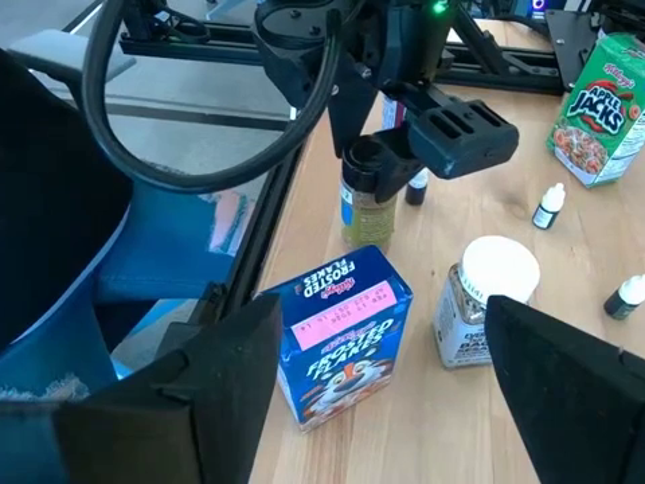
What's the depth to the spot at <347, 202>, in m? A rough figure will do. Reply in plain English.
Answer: The spot at <347, 202> appears at a camera distance of 0.34 m.
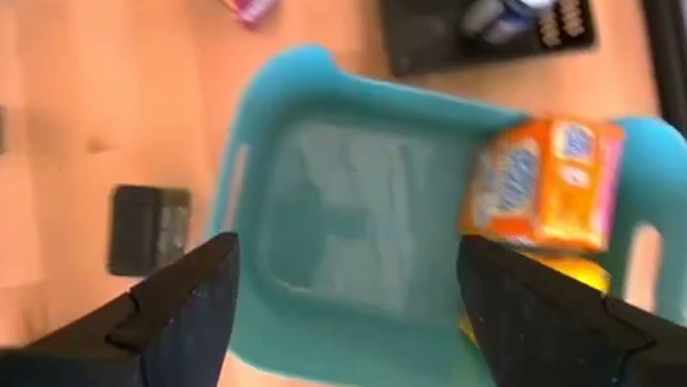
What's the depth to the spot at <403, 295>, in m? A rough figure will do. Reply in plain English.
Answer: The spot at <403, 295> appears at a camera distance of 0.38 m.
